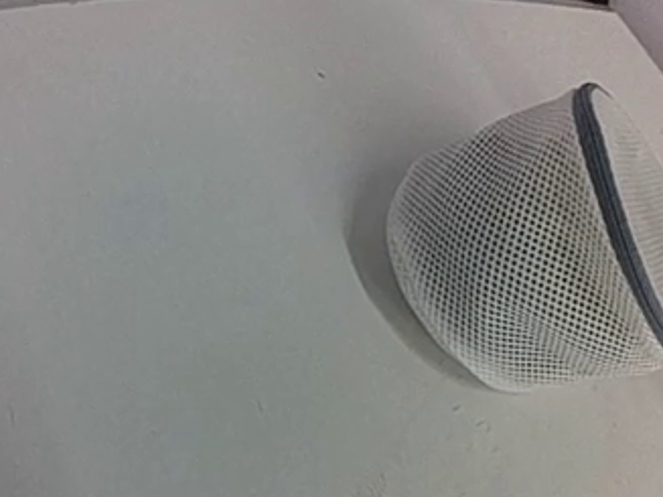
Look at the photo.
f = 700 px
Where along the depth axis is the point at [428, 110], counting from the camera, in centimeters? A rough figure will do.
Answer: Approximately 53 cm
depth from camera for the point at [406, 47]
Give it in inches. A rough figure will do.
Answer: Approximately 22 in
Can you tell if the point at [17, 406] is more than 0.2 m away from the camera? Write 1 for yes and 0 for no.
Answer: 1
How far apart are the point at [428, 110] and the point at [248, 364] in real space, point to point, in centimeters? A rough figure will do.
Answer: Approximately 26 cm
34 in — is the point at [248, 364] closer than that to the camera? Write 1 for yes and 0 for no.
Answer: 1
